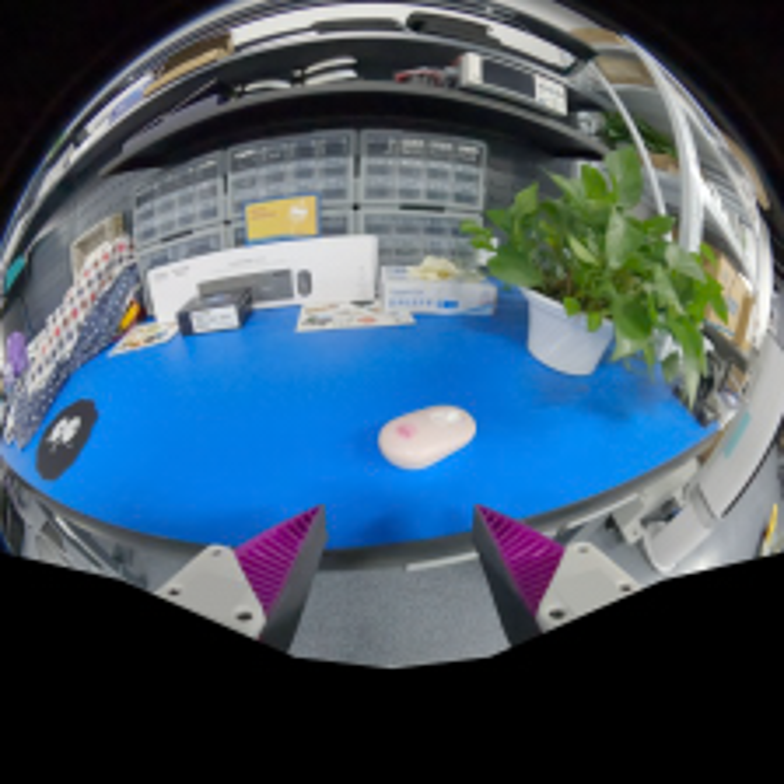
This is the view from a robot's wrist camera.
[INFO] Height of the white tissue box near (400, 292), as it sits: 7.0 centimeters.
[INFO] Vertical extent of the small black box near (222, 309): 5.5 centimeters.
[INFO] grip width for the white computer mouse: 5.3 centimeters.
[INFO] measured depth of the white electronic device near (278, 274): 56.1 centimeters.
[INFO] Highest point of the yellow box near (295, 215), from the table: 21.9 centimeters.
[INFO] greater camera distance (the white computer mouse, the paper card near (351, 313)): The paper card.
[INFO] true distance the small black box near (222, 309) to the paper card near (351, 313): 25.1 centimeters.
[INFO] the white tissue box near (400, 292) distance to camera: 54.6 centimeters.
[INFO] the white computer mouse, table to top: 3.3 centimeters.
